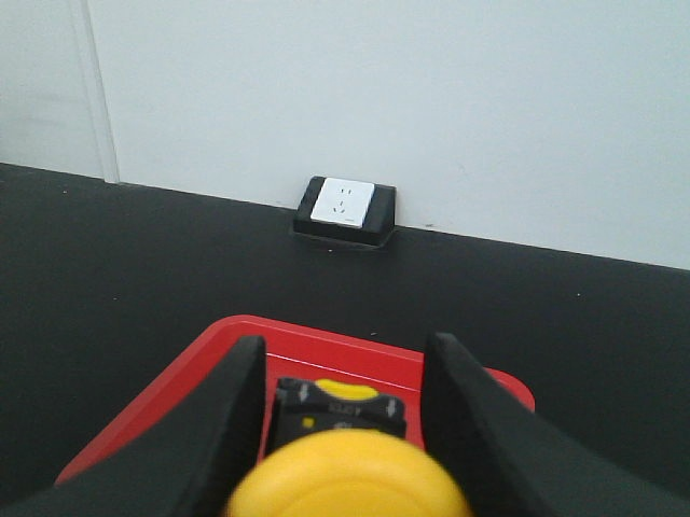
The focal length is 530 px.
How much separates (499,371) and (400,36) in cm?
49.2

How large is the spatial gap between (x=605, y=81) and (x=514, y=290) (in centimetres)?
30.3

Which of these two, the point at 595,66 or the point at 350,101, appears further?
the point at 350,101

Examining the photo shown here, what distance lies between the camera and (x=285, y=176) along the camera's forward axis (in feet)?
3.096

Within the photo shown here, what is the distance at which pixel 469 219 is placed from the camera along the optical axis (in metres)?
0.858

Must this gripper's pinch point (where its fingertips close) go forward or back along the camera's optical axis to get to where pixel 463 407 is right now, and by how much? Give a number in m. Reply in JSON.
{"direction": "back", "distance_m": 0.032}

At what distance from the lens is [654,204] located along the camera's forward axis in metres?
0.753

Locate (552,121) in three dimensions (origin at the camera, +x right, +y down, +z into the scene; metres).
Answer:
(0.296, -0.169, 0.753)

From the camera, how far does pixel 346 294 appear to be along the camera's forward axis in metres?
0.698

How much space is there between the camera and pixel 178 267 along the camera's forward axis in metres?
0.758

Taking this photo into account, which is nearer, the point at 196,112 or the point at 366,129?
the point at 366,129

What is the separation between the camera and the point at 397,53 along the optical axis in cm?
78.8

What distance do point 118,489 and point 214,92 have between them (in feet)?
3.046

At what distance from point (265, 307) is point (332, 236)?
21.2cm

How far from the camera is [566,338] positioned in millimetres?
616

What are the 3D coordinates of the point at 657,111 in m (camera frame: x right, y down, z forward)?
(0.414, -0.171, 0.705)

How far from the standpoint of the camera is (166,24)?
0.899m

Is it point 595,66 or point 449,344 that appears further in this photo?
point 595,66

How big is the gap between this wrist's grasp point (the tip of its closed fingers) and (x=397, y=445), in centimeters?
3.7

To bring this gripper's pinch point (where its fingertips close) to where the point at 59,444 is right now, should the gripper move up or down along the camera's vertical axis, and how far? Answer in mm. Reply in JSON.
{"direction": "down", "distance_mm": 148}

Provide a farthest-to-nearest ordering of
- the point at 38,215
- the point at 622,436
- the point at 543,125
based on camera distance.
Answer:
the point at 38,215
the point at 543,125
the point at 622,436

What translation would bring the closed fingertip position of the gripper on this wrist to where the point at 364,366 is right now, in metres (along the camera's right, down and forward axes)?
(0.022, 0.099, 0.423)

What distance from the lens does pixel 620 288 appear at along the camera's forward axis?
0.722 meters

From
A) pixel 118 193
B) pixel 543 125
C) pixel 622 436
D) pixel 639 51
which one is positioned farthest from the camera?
pixel 118 193

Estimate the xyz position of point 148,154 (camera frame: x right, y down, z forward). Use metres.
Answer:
(-0.375, -0.167, 1.031)

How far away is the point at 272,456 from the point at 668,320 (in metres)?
0.703

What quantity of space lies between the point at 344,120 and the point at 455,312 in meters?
0.374
